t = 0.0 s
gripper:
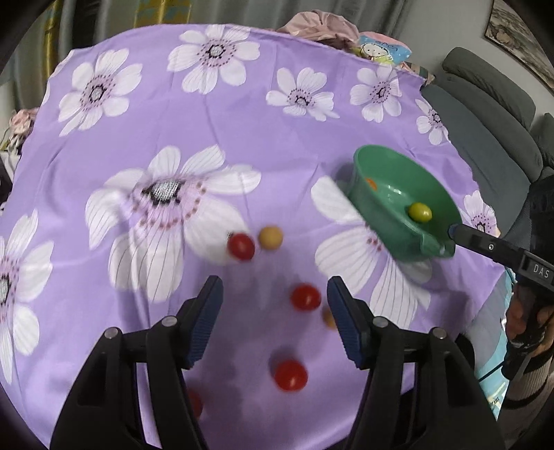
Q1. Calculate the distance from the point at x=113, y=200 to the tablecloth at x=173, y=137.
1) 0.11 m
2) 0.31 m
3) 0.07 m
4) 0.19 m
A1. 4)

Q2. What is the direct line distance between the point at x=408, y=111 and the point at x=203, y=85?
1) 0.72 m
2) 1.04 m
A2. 1)

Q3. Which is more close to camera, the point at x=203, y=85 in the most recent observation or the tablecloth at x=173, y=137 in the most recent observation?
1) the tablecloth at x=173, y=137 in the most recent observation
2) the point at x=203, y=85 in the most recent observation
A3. 1)

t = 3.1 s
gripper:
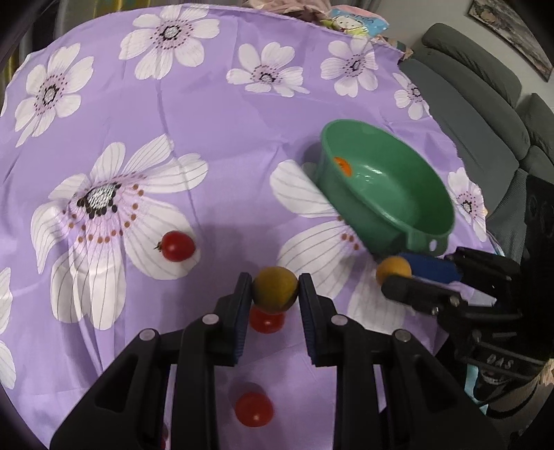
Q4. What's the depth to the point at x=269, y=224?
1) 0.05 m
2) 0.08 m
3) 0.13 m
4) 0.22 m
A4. 4)

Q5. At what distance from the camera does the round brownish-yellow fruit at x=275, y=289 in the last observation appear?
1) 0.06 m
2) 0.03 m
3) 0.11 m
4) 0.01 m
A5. 3)

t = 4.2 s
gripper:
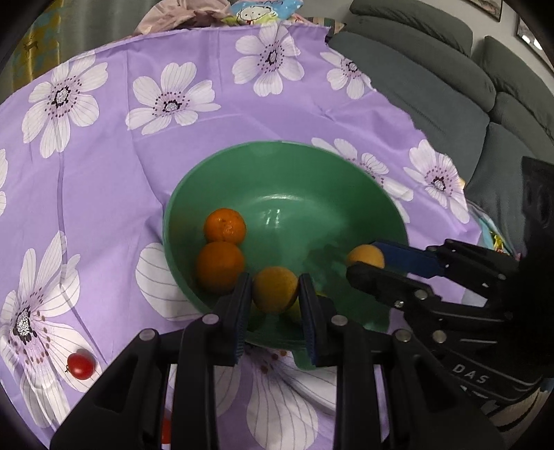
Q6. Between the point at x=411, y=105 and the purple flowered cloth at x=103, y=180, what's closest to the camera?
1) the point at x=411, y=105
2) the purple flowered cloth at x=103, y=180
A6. 2)

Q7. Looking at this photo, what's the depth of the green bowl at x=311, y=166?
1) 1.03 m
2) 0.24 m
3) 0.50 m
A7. 2)

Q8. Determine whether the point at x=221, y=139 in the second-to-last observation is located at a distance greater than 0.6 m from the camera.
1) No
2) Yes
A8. 1)

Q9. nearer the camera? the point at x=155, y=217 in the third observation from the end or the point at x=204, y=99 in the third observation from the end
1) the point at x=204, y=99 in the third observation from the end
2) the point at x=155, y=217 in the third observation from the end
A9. 2)

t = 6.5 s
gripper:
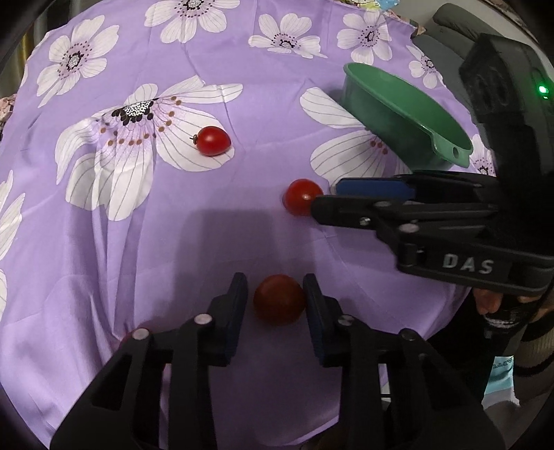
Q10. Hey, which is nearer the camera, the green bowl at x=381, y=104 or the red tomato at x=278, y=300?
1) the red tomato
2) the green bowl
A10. 1)

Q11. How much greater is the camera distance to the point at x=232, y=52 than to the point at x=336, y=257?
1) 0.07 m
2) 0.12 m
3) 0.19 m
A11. 3)

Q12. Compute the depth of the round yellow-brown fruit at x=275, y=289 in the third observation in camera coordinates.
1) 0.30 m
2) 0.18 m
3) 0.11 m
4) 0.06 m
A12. 3)

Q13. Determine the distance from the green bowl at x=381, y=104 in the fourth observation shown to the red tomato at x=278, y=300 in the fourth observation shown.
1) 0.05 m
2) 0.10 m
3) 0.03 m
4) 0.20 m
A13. 4)

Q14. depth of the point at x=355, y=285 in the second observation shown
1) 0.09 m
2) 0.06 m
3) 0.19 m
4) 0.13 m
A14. 3)

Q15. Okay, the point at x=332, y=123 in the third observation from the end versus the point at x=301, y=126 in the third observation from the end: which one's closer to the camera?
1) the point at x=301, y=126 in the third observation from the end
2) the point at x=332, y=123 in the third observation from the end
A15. 2)

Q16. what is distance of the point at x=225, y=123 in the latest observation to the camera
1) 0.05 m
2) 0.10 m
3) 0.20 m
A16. 3)

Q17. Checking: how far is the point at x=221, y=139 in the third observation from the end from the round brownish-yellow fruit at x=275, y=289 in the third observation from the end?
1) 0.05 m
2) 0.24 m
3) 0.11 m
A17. 2)

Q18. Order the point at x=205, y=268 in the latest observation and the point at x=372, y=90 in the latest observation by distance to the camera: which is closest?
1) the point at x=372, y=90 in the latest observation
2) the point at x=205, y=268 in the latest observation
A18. 2)

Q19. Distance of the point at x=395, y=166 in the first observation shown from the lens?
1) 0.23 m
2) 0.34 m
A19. 2)

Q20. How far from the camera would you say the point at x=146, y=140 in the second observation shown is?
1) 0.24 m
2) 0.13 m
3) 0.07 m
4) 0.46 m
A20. 1)

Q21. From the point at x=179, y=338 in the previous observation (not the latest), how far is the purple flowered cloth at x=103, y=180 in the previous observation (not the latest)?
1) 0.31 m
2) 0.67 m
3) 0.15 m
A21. 1)

